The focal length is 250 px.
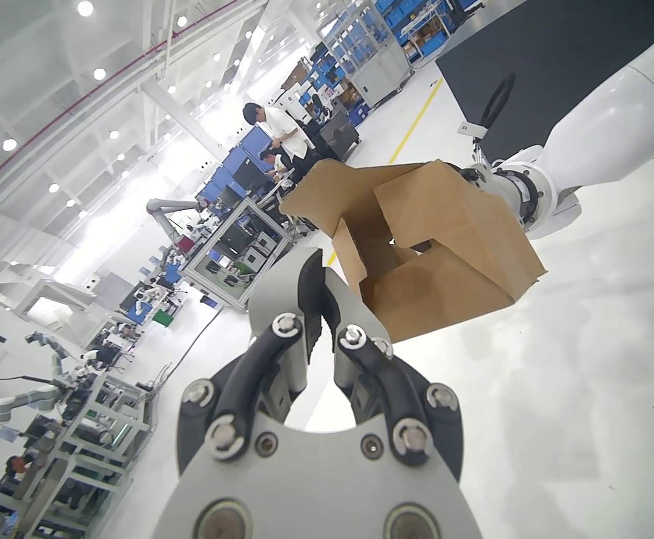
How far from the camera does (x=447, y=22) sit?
4931 mm

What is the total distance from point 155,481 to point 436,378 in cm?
301.4

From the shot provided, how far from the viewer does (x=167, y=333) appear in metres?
5.569

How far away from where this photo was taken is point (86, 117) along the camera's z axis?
4918 mm

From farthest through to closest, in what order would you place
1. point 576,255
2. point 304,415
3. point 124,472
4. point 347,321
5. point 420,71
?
1. point 420,71
2. point 124,472
3. point 304,415
4. point 576,255
5. point 347,321

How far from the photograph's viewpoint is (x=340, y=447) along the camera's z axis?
5.9cm

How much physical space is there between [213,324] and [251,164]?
2.342m

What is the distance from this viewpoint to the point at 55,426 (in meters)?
2.438

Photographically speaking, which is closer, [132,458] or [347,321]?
[347,321]

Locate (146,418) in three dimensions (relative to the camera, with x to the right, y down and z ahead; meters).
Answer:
(-2.380, 1.969, 3.051)

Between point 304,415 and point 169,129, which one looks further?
point 169,129

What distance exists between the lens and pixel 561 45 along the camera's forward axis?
0.644m

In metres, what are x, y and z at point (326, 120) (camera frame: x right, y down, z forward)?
(-0.009, -2.788, 4.615)

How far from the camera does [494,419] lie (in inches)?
12.88

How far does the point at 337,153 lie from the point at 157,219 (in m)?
3.010

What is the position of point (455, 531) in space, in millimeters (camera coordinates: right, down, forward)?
(27, 54, 47)

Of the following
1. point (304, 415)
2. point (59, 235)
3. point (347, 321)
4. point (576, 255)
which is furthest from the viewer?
point (59, 235)

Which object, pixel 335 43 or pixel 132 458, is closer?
pixel 132 458

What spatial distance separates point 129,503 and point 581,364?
363.9 centimetres

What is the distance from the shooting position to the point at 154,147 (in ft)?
21.538

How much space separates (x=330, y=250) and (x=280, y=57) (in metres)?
7.478

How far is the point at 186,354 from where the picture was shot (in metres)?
3.659

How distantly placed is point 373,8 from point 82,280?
9.391 metres
